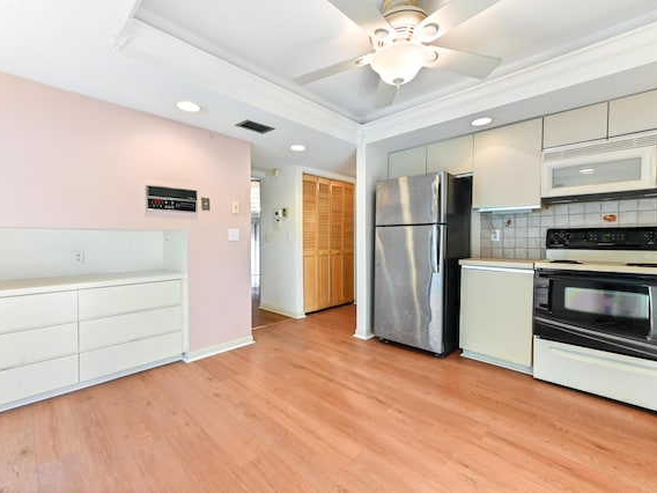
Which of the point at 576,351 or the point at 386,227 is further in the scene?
the point at 386,227

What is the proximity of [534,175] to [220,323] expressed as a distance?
10.5 ft

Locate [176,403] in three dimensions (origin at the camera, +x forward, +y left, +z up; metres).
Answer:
(2.04, 1.07, -1.09)

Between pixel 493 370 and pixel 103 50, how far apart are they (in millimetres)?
3611

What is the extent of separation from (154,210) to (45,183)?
704 millimetres

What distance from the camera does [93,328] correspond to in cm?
223

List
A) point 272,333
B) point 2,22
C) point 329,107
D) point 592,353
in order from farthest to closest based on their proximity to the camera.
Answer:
point 272,333 → point 329,107 → point 592,353 → point 2,22

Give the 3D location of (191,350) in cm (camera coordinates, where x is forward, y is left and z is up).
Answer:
(276, 130, -98)

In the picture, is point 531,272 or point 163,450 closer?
point 163,450

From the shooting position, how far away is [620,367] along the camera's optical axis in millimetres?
2071

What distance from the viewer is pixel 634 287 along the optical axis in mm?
2040

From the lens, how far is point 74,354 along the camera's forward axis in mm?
2141

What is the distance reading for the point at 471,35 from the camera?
1913mm

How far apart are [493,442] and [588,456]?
1.46ft

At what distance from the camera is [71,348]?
2.13m

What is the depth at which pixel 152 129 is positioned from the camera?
2499 millimetres

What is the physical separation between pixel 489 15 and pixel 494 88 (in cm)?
68

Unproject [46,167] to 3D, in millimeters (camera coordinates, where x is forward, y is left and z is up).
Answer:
(2024, 1981, 557)

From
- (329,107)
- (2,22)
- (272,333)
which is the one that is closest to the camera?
(2,22)

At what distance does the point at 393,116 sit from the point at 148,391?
3194mm

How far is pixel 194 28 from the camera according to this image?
1.79 m

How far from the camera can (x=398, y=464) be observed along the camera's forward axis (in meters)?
1.52

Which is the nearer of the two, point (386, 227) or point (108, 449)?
point (108, 449)
